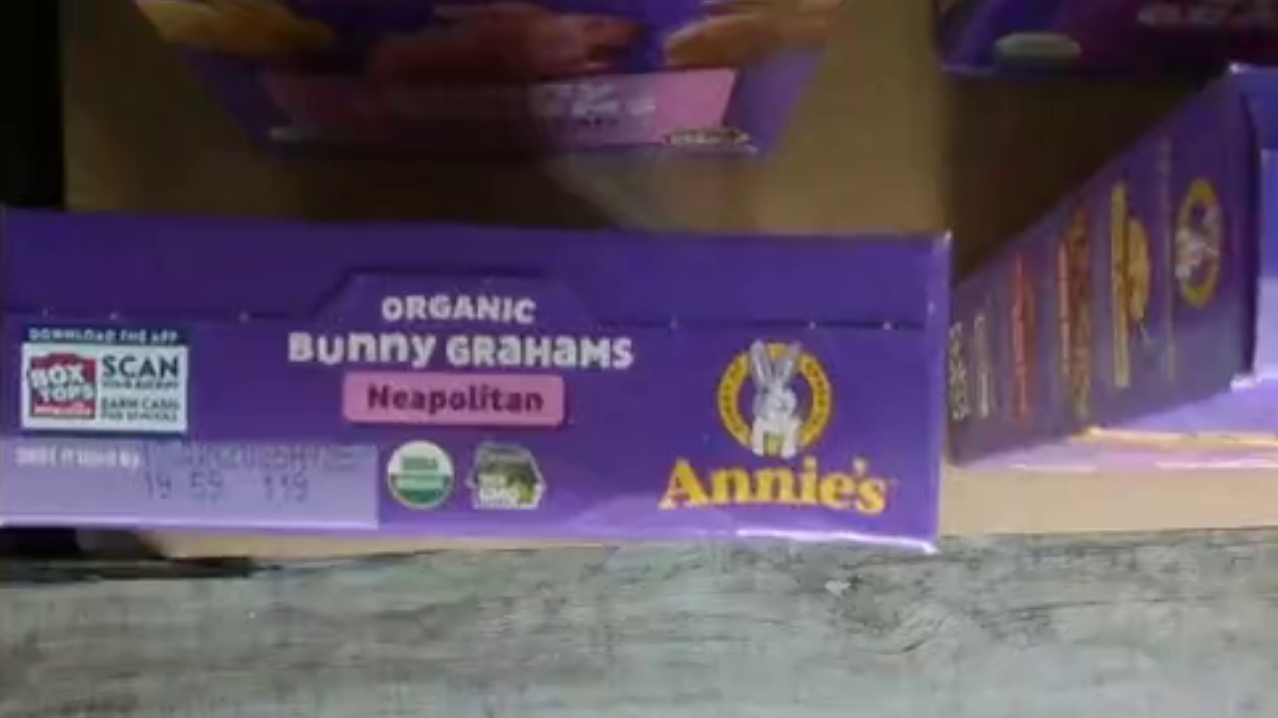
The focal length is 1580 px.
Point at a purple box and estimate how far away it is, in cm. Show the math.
Position in the image: (394, 381)
Opposite edges: (0, 368), (942, 394)
Size in the image = √((942 - 0)² + (394 - 368)²) = 942 px
Physical size ≈ 13.5 cm
Distance = focal length × physical size / size in the image = 1580 × 13.5 / 942 = 22.6 cm
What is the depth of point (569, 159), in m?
0.425
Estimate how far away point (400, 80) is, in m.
0.350
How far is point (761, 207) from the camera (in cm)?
42.3
